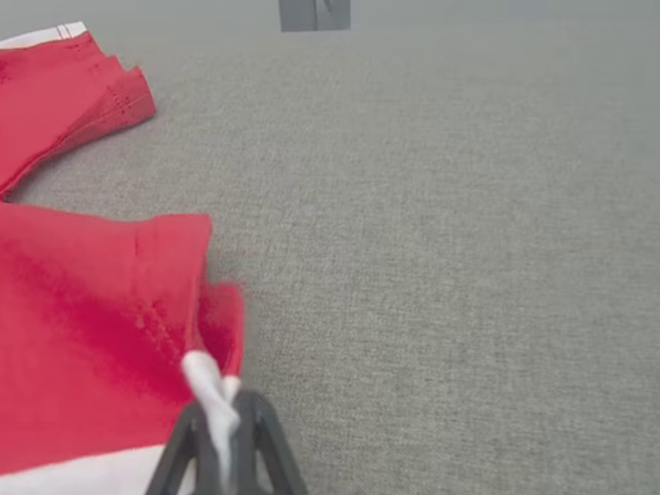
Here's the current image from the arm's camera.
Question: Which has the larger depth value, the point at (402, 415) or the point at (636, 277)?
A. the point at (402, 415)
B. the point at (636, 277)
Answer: B

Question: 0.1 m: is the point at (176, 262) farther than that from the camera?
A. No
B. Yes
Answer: B

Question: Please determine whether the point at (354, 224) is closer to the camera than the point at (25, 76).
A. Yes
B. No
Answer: A

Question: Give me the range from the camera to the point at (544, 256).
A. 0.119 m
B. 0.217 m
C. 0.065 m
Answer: B

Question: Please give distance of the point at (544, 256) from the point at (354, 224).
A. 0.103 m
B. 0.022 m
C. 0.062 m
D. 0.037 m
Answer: C

